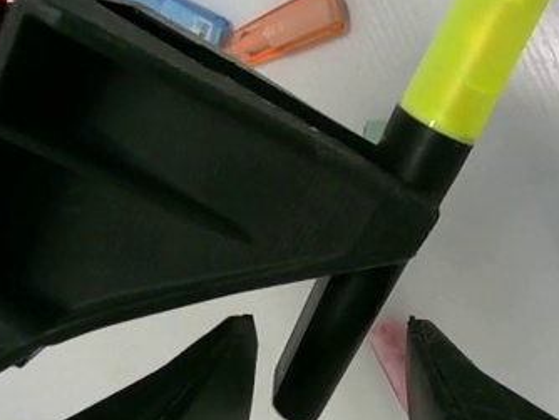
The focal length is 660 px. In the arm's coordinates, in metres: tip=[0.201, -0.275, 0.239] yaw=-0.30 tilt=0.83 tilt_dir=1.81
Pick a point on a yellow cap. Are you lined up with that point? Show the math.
Yellow cap: pixel (479, 42)
Where the gripper would land if lowered vertically: (324, 333)
Gap right in the image ≈ 0.037 m
Gap up in the image ≈ 0.061 m
Image right, in the arm's axes = (cos(yaw), sin(yaw)) = (cos(-0.30), sin(-0.30)) = (0.955, -0.296)
Image up, in the arm's axes = (-sin(yaw), cos(yaw)) = (0.296, 0.955)
Move = gap right × image right + gap up × image up = 0.037 × (0.955, -0.296) + 0.061 × (0.296, 0.955) = (0.053, 0.047) m
Goal = tip + move = (0.201, -0.275) + (0.053, 0.047) = (0.254, -0.228) m
Distance to move = √(0.053² + 0.047²) = 0.071 m
Lined up (within 0.02 m)? 0.071 ≥ 0.02, so no
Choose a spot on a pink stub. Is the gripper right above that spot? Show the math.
Pink stub: pixel (390, 352)
Where the gripper would land if lowered vertically: (324, 333)
Gap right in the image ≈ -0.090 m, ignoring height (the point only appears right of the landing spot because of the viewpoint)
Gap up in the image ≈ -0.087 m
Image right, in the arm's axes = (cos(yaw), sin(yaw)) = (cos(-0.30), sin(-0.30)) = (0.955, -0.296)
Image up, in the arm's axes = (-sin(yaw), cos(yaw)) = (0.296, 0.955)
Move = gap right × image right + gap up × image up = -0.090 × (0.955, -0.296) + (-0.087) × (0.296, 0.955) = (-0.112, -0.056) m
Goal = tip + move = (0.201, -0.275) + (-0.112, -0.056) = (0.089, -0.331) m
Distance to move = √((-0.112)² + (-0.056)²) = 0.125 m
Lined up (within 0.02 m)? 0.125 ≥ 0.02, so no
